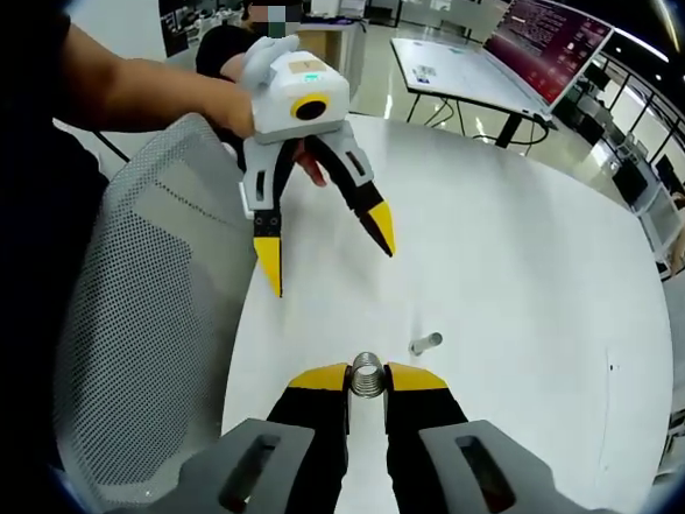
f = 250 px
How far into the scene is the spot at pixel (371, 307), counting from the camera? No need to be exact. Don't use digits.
Twenty-six centimetres
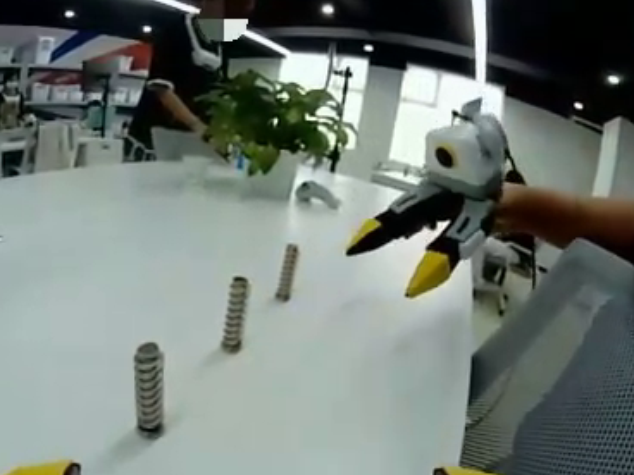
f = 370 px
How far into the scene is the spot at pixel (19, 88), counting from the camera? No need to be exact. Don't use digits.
Three hundred six centimetres
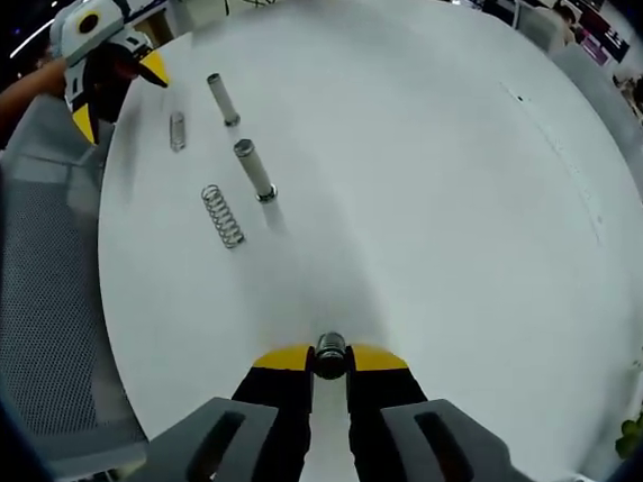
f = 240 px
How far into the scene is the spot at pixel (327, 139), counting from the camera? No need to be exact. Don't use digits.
Nineteen centimetres
